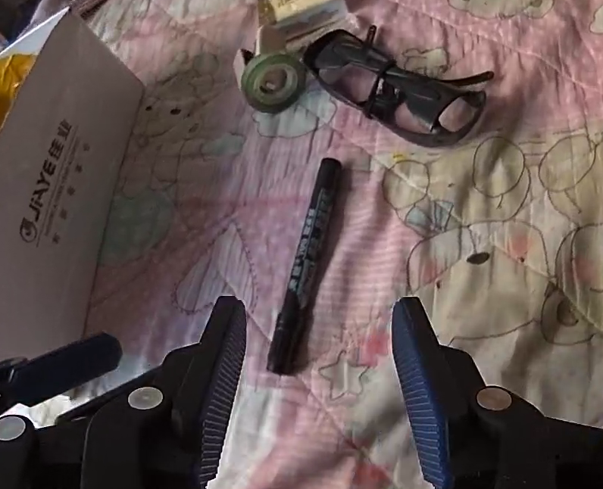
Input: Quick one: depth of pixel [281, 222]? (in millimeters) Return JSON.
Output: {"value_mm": 300}
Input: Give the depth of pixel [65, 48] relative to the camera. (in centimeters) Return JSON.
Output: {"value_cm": 33.4}
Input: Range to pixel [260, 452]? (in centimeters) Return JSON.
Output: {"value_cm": 24.2}
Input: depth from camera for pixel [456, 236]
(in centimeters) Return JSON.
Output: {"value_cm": 24.7}
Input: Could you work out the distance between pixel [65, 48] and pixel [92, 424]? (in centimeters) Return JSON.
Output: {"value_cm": 36.3}
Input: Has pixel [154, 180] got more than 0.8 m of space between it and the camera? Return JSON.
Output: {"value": false}
